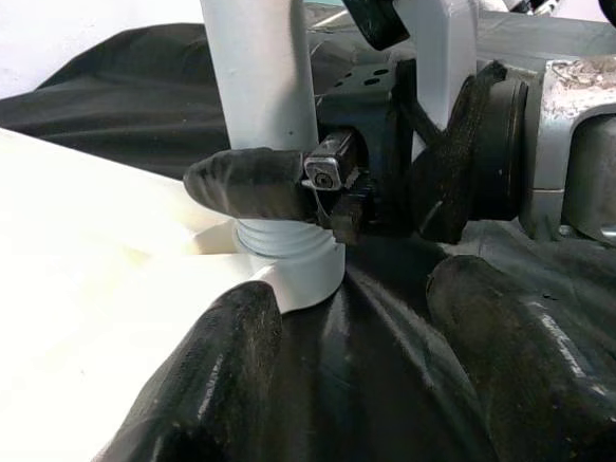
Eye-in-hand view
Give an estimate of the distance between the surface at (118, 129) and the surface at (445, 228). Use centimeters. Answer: That's roughly 29.5cm.
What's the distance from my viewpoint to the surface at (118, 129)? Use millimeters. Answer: It's roughly 338mm from the lens.
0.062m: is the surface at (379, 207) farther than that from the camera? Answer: Yes
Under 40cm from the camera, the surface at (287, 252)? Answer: Yes
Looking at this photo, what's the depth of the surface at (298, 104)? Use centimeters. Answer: Roughly 15.3cm.
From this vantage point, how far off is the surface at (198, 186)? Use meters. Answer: I'd estimate 0.164m.
